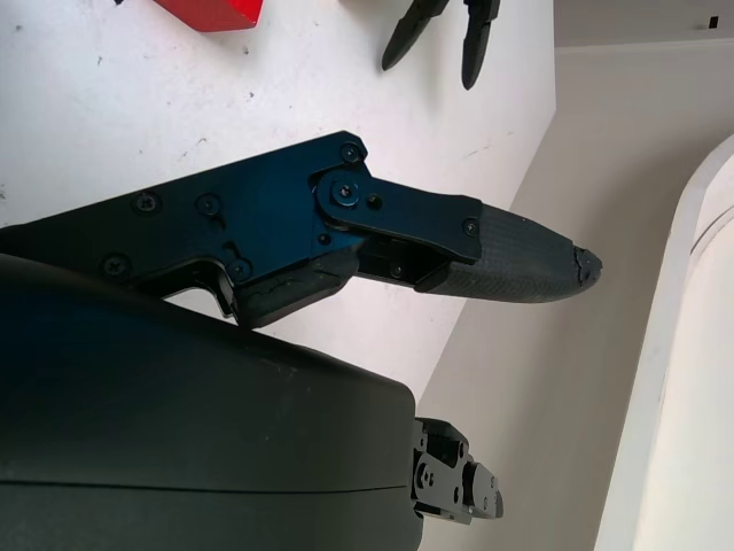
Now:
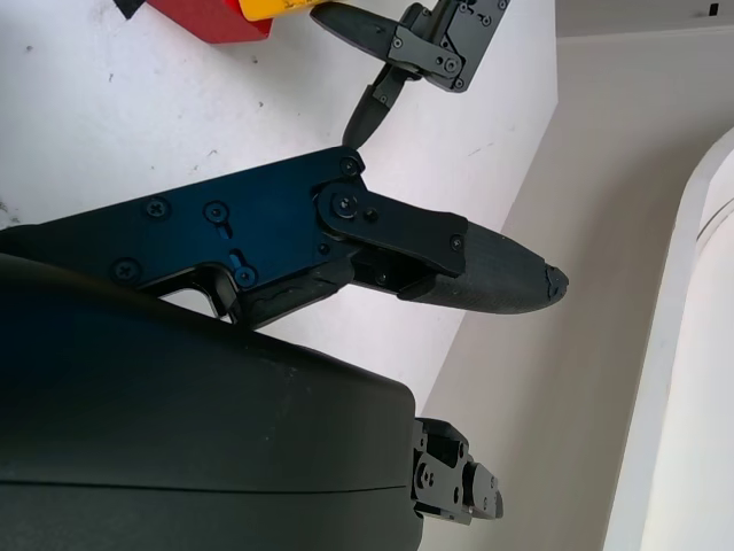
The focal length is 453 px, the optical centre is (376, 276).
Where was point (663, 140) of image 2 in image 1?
[661, 150]
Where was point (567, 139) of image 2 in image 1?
[565, 147]
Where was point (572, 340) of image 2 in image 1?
[567, 346]
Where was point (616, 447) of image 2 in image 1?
[609, 454]
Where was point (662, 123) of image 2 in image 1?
[660, 133]
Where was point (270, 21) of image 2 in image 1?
[259, 6]
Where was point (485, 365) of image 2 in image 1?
[480, 370]
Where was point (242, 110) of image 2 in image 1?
[233, 100]
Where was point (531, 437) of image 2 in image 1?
[524, 443]
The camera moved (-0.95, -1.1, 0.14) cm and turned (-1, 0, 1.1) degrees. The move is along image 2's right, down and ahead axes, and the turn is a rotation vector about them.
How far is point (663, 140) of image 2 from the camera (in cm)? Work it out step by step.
Match in image 1: (661, 150)
Lens distortion: small
With the camera's turn undone = (661, 150) rotated by (1, 0, -1.1) degrees = (660, 136)
Disparity in y = 136 − 140 = -4 px, too small to triangulate
Depth by eye ≈ 120.0 cm
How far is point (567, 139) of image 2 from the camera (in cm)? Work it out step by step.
Match in image 1: (565, 147)
Lens distortion: small
With the camera's turn undone = (565, 147) rotated by (1, 0, -1.1) degrees = (563, 135)
Disparity in x = 563 − 567 = -4 px, too small to triangulate
Depth by eye ≈ 129.0 cm
